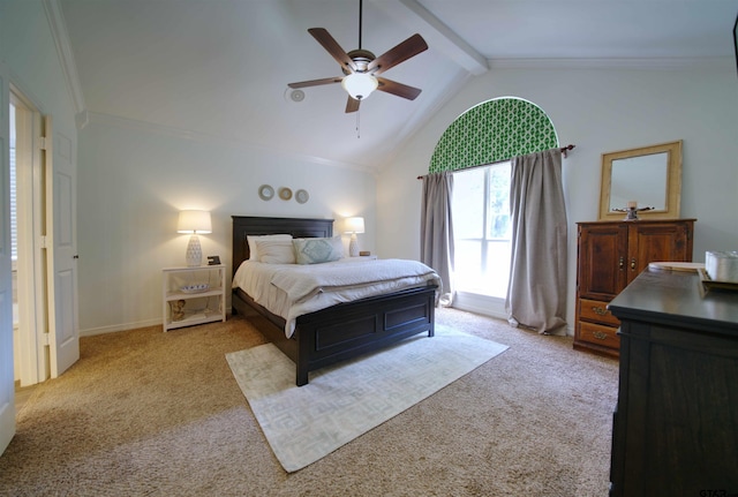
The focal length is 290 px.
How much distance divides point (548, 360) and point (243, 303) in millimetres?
3422

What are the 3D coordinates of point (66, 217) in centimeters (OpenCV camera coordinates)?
(-264, -27, 249)

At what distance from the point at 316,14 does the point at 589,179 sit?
133 inches

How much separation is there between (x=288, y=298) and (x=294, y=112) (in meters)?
2.81

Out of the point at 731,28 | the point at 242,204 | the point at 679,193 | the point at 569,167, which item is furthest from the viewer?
the point at 242,204

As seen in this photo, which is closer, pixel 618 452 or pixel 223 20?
pixel 618 452

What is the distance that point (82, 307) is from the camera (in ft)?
10.5

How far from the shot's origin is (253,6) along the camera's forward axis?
2.68 metres

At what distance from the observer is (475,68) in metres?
3.76

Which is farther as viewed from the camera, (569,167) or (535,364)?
(569,167)

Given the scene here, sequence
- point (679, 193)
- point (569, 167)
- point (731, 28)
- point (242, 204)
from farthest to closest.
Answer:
point (242, 204)
point (569, 167)
point (679, 193)
point (731, 28)

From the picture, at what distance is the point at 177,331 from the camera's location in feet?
11.2

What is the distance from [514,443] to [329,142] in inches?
174

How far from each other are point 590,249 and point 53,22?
5124 mm

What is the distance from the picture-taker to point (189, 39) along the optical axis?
9.18ft

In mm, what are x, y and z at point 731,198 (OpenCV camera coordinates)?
(3097, -423, 2438)

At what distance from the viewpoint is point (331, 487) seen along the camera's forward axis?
1.36 m

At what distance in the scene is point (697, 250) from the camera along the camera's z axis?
258cm

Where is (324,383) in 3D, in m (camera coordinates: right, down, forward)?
(-0.35, 1.07, 2.26)

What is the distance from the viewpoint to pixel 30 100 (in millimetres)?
2031

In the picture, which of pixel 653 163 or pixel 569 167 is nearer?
pixel 653 163

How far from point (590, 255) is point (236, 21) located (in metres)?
4.17

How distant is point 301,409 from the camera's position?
193 centimetres
